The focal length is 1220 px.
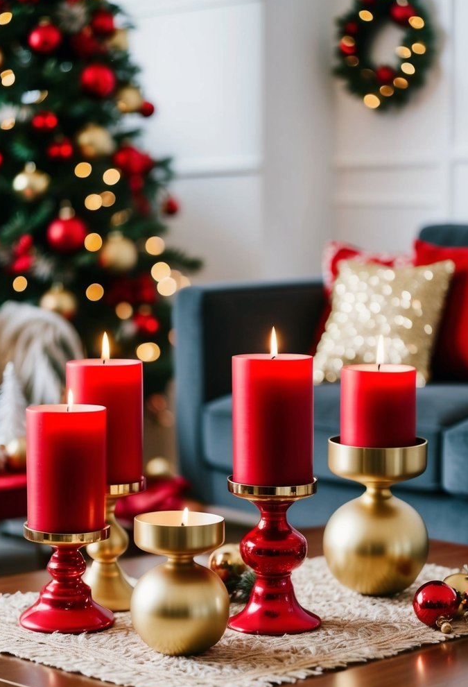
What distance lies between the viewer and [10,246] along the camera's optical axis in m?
3.77

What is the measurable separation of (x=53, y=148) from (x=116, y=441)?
2439 mm

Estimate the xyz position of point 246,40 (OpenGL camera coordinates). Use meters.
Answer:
(0.04, 1.01, -4.10)

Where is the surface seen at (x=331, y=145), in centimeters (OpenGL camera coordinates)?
(34, 70, -433)

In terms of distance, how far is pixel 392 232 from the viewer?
13.7 ft

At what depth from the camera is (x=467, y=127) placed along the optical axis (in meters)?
3.90

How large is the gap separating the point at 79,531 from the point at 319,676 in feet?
1.02

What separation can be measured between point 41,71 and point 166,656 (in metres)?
2.80

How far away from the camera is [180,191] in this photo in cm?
434

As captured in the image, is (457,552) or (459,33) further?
(459,33)

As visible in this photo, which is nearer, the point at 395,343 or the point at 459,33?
the point at 395,343

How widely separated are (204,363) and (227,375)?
4.2 inches

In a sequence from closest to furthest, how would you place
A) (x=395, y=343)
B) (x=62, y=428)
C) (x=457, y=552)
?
1. (x=62, y=428)
2. (x=457, y=552)
3. (x=395, y=343)

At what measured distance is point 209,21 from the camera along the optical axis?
4195 millimetres

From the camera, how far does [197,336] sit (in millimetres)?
3184

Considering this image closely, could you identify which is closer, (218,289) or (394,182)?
(218,289)

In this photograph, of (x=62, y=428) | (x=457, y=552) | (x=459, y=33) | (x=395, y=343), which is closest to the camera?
(x=62, y=428)

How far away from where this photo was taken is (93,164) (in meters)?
3.89

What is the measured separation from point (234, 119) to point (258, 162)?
0.61 feet

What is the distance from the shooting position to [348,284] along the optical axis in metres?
3.25

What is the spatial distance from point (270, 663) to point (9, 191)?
277cm

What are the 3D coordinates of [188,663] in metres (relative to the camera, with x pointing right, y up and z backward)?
(-0.05, -0.33, -1.26)

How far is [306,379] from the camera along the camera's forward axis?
1.38 metres
